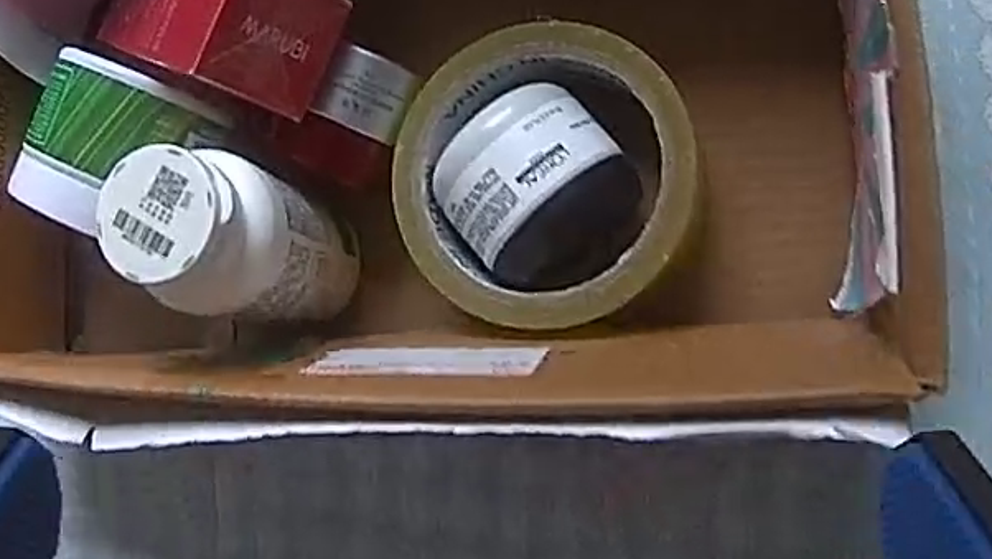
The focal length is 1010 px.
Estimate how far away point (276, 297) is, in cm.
30.1
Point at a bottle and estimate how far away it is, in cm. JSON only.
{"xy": [206, 233], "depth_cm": 26.0}
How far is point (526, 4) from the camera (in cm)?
35.2
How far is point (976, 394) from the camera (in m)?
0.292
